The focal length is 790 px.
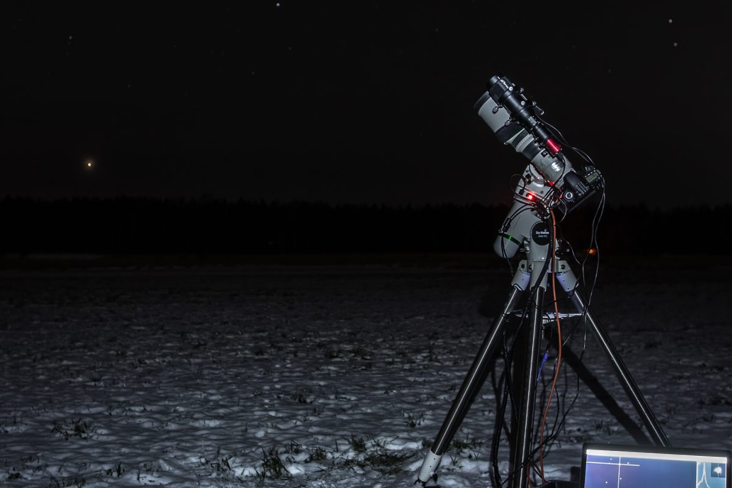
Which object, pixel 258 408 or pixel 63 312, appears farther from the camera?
pixel 63 312

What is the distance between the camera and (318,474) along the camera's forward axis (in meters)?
5.00

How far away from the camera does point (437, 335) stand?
1176 cm

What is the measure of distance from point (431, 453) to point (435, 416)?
7.00 feet

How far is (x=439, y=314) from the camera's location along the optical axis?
14.3 metres

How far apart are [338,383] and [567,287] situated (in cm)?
437

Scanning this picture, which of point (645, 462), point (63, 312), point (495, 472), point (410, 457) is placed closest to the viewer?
point (645, 462)

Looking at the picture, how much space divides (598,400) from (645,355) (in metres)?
3.06

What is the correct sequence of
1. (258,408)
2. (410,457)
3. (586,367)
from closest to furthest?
1. (410,457)
2. (258,408)
3. (586,367)

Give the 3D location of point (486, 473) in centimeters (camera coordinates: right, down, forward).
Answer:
(76, 144, 500)

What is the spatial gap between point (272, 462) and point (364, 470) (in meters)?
0.60

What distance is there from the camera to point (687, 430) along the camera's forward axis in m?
6.28

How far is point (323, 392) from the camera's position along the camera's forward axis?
25.3 feet

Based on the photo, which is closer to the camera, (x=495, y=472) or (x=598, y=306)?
(x=495, y=472)

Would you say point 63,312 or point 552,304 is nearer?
point 552,304

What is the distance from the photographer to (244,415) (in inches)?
264

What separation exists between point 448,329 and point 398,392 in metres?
4.83

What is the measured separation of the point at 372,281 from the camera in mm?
21759

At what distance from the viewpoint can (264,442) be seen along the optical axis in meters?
5.80

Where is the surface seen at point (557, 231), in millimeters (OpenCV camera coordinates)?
(1002, -66, 4158)

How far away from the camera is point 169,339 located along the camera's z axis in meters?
11.2

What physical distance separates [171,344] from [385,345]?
289 cm

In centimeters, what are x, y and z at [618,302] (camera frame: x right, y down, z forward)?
(526, 123, 1651)
